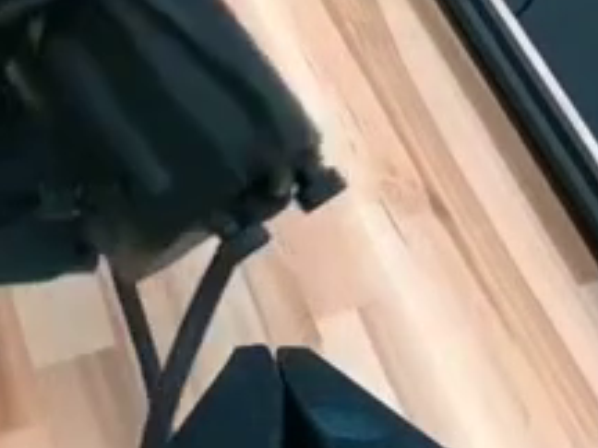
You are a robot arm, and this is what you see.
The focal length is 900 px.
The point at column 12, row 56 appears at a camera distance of 0.195 metres.
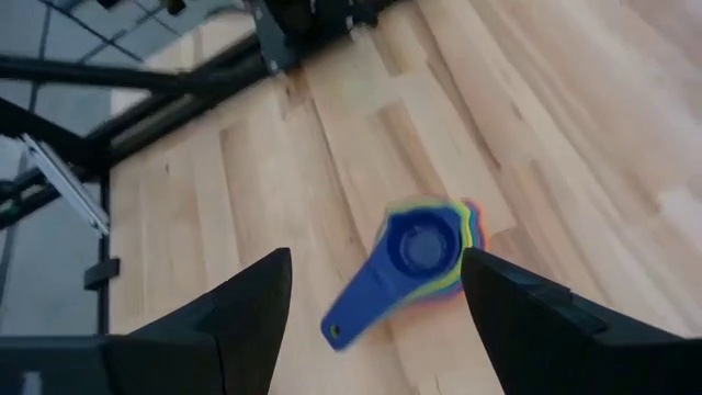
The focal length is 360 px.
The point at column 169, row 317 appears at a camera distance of 0.064 metres.
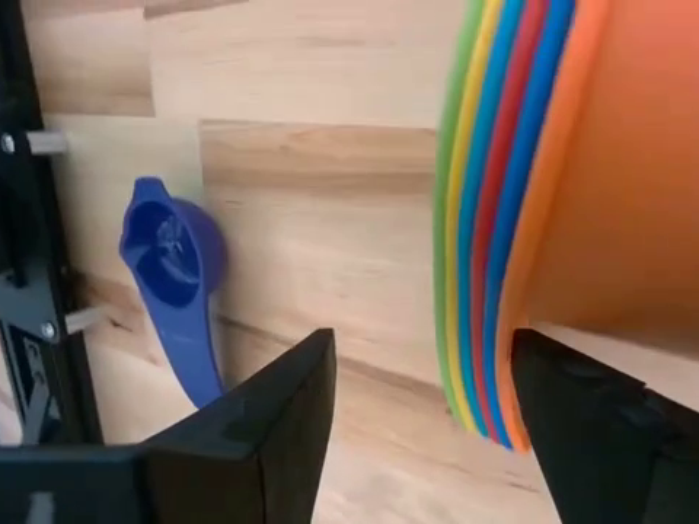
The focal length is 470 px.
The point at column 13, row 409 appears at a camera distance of 0.424 metres.
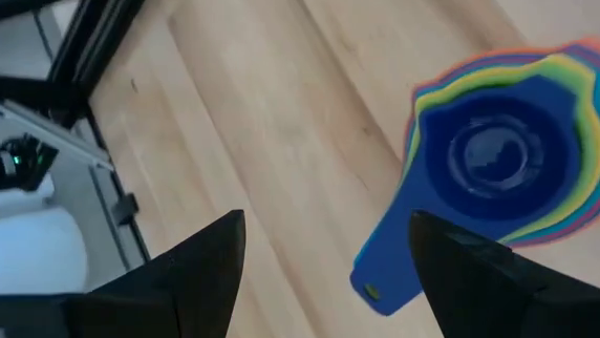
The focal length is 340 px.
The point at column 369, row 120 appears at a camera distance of 0.233 metres.
